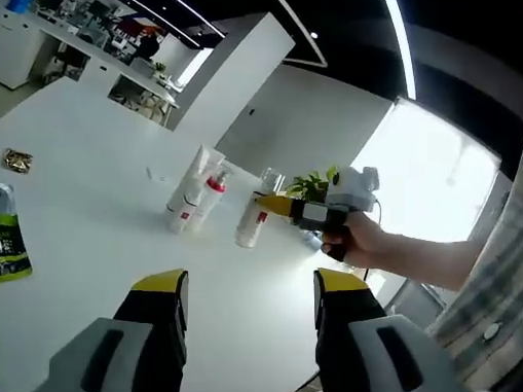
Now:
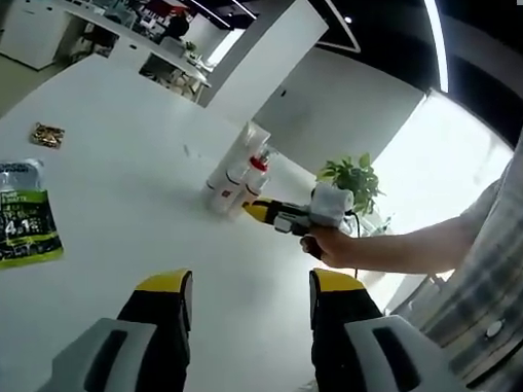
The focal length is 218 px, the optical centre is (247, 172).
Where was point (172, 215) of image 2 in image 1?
[134, 237]
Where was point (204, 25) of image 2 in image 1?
[175, 45]
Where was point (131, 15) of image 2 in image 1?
[103, 35]
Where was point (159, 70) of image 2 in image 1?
[129, 92]
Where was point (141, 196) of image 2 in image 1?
[104, 218]
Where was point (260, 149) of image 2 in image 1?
[217, 171]
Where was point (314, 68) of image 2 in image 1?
[281, 85]
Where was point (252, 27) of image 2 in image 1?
[220, 46]
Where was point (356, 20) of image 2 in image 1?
[321, 35]
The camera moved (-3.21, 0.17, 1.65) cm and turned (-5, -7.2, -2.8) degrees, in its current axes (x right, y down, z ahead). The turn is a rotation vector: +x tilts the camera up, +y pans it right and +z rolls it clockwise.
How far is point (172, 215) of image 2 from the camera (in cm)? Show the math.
Match in image 1: (134, 237)
Lens distortion: too large to triangulate
Estimated depth ≈ 33.8 cm
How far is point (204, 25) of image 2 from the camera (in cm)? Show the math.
Match in image 1: (175, 45)
Lens distortion: too large to triangulate
Estimated depth ≈ 499.9 cm
